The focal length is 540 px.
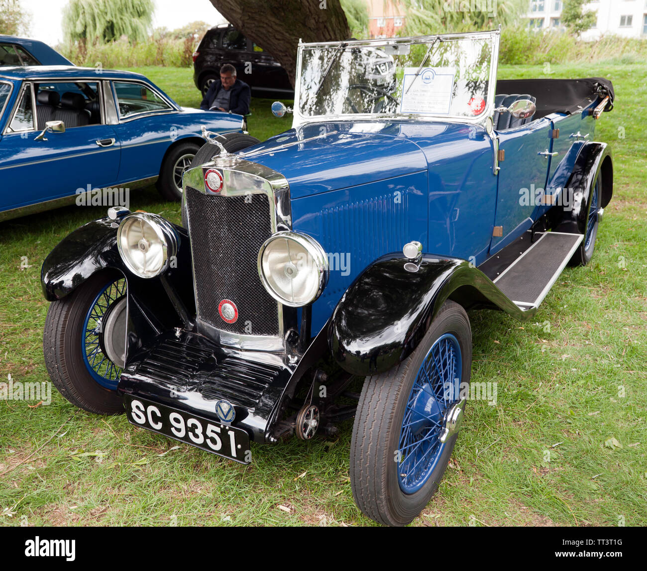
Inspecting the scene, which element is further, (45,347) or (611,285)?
(611,285)

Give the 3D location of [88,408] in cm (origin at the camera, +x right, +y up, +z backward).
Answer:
(-122, -64, -279)

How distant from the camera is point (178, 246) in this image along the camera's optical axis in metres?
2.63

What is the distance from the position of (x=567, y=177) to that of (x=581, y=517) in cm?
326

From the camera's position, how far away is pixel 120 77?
6129mm

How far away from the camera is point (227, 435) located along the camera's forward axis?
2.14 meters

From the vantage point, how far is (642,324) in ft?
12.3

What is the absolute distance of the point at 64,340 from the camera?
2.62m

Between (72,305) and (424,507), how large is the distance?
6.24 ft

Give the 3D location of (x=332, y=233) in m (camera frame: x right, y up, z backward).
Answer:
(0.04, 0.23, -2.41)

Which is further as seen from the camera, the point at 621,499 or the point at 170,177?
the point at 170,177

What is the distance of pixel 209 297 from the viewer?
2.57m

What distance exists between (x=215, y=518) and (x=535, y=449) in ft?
5.09

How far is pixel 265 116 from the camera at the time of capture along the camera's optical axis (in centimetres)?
1088

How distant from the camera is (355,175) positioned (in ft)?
8.05

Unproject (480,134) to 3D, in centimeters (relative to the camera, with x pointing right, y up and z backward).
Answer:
(95, 91, -323)

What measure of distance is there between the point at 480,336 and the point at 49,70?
16.7 feet

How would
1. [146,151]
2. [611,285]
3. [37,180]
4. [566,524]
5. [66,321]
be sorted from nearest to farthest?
[566,524], [66,321], [611,285], [37,180], [146,151]

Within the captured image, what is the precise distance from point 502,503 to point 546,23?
3100 cm

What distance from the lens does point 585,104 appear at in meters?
4.94

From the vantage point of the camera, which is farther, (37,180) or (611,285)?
(37,180)

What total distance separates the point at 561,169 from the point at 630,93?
9.14 metres

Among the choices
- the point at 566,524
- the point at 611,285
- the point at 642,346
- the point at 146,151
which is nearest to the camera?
the point at 566,524
